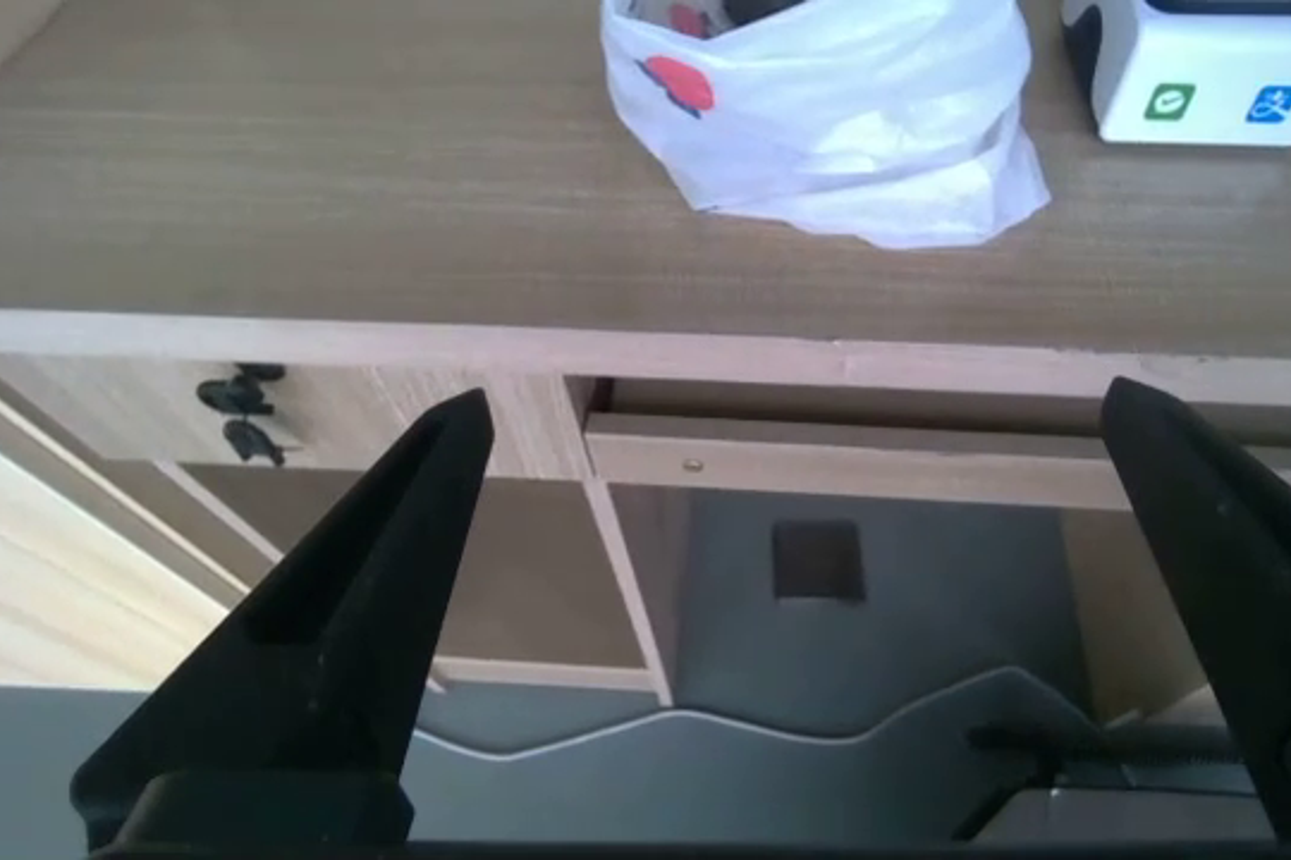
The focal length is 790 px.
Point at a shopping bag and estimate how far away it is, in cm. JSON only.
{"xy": [840, 120], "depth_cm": 25.0}
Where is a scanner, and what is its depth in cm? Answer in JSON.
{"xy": [1210, 72], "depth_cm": 30.8}
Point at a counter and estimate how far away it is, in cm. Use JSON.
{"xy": [314, 192], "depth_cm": 33.1}
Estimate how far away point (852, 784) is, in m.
0.771
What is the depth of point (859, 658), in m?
0.838
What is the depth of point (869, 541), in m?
0.913
